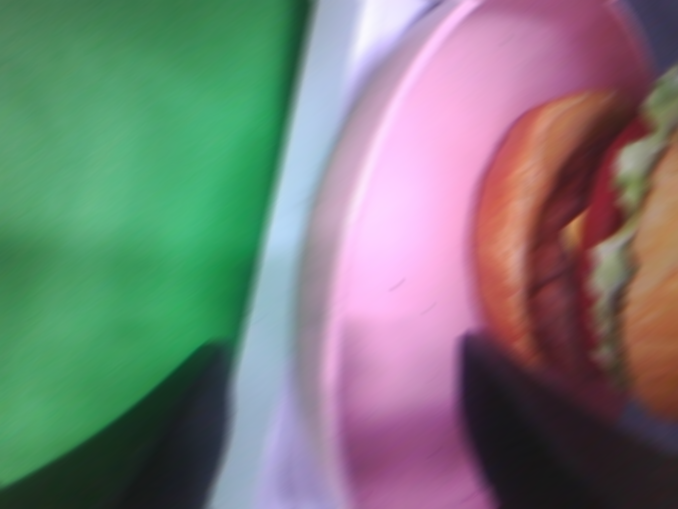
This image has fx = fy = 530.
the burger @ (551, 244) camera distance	7.2 inches
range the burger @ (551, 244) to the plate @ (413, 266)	1.9 inches
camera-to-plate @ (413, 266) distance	7.4 inches
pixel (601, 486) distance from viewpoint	2.7 inches
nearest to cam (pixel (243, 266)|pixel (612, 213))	Pixel (612, 213)
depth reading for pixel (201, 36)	6.8 inches
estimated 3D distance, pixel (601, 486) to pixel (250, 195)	5.8 inches
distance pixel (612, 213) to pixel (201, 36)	5.6 inches
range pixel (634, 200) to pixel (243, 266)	5.1 inches
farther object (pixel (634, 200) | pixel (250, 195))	Pixel (250, 195)
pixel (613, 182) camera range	6.6 inches
